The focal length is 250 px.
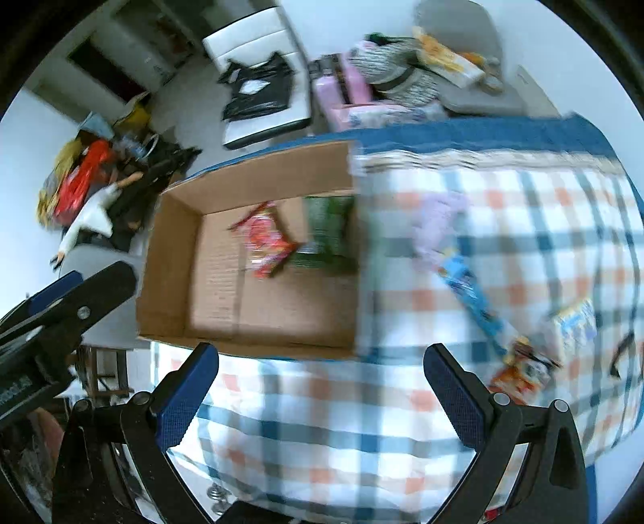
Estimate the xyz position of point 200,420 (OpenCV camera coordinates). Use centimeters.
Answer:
(-21.6, 26.6, 35.8)

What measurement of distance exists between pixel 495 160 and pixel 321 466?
0.56 metres

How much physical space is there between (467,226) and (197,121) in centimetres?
254.5

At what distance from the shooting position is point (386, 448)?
275 millimetres

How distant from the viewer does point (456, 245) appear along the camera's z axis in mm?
312

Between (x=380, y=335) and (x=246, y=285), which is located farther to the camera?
(x=246, y=285)

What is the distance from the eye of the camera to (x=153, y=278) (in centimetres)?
35.3

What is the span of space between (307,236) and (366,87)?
89.5 centimetres

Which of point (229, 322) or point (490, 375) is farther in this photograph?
point (229, 322)

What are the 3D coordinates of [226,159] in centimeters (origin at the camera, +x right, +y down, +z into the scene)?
(-67.6, -82.5, 157.6)

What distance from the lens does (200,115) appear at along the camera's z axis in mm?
1907

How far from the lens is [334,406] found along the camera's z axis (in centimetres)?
30.8

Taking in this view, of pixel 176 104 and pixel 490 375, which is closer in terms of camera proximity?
pixel 490 375

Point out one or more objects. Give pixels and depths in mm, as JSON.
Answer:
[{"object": "blue tube", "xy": [471, 292], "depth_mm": 282}]

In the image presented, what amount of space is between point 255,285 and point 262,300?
2.7cm

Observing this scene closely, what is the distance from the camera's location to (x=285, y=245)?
14.06 inches

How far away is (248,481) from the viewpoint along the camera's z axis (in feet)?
1.00

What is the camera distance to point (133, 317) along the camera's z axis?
2.795ft
